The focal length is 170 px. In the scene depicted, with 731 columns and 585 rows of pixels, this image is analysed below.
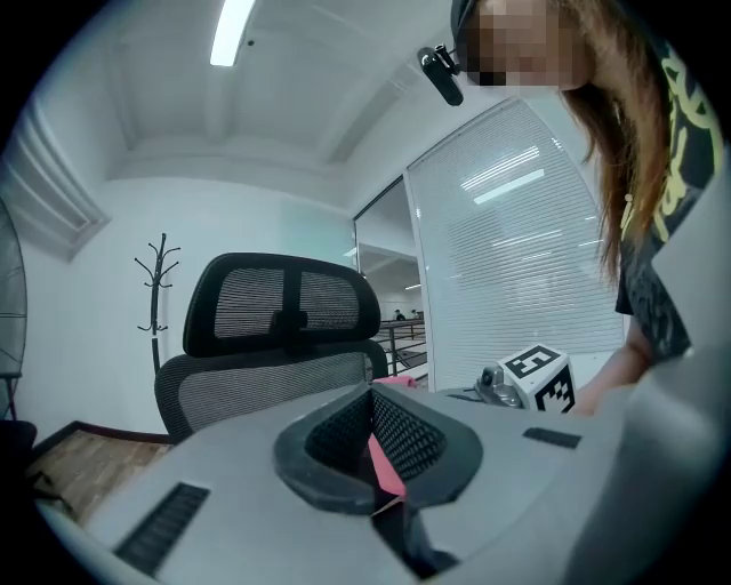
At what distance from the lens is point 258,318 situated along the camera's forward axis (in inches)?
10.75

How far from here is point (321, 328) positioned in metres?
0.351

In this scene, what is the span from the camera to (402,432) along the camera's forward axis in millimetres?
73

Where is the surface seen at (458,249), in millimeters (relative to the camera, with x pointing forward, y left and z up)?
(990, -573, 280)

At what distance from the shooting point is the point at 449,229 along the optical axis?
3.399ft

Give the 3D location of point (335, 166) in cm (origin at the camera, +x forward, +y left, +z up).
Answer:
(219.8, 48.0, 191.3)

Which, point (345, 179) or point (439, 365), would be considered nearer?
point (439, 365)

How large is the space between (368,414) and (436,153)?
160.7cm

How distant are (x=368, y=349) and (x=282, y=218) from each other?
1.704 metres

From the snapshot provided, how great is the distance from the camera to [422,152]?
1.167 metres

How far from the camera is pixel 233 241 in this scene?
1.283 metres

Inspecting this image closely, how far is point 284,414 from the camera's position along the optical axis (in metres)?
0.071

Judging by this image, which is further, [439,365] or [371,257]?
[371,257]

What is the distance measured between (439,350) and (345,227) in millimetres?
1682

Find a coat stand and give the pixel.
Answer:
[155, 290]

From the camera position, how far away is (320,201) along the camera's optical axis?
190.4cm

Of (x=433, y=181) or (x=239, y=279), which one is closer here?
(x=239, y=279)

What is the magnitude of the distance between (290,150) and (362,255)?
1.812 metres
